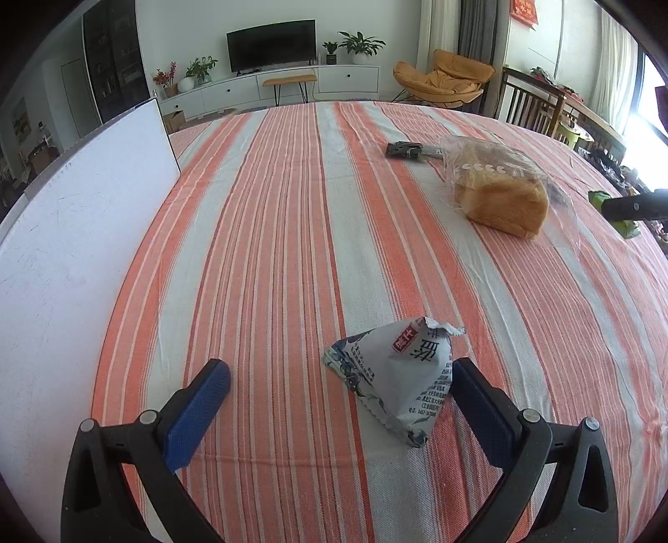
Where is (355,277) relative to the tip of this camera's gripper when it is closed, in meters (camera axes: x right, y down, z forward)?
(0.011, -0.040, 0.014)

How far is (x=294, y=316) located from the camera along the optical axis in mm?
131

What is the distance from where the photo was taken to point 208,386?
88mm

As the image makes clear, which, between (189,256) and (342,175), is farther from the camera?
(342,175)

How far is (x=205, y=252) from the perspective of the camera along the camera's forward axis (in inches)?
6.29

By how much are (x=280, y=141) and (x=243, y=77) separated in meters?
2.441

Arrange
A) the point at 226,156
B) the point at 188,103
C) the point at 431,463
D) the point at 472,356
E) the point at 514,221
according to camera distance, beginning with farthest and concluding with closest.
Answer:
the point at 188,103 > the point at 226,156 > the point at 514,221 > the point at 472,356 > the point at 431,463

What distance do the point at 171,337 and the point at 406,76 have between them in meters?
2.032

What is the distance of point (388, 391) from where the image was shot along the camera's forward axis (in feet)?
0.299

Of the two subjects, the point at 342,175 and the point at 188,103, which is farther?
the point at 188,103

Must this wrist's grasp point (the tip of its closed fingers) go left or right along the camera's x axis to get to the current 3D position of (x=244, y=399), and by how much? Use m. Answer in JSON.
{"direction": "left", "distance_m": 0.042}

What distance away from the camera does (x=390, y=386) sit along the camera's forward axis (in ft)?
0.299

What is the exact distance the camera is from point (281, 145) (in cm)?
25.6

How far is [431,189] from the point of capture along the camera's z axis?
7.85 inches

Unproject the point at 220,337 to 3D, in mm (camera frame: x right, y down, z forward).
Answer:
(-61, 26, 123)

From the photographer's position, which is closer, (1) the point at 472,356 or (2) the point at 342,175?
(1) the point at 472,356

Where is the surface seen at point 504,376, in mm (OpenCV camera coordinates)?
(86, 46, 106)

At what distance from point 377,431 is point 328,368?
3.7 centimetres

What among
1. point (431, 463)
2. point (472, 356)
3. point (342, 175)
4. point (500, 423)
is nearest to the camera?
point (500, 423)

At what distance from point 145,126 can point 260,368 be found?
0.226 meters

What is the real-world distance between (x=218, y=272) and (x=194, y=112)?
2822 millimetres

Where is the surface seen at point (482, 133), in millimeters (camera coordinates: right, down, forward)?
(237, -250, 313)

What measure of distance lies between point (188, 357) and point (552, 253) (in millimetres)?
268

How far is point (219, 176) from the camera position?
0.727 feet

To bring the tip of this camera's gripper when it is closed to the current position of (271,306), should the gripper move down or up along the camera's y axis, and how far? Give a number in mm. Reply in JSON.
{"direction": "up", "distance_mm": 25}

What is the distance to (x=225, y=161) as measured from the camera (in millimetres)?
243

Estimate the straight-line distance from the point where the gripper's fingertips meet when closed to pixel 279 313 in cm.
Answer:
3.6
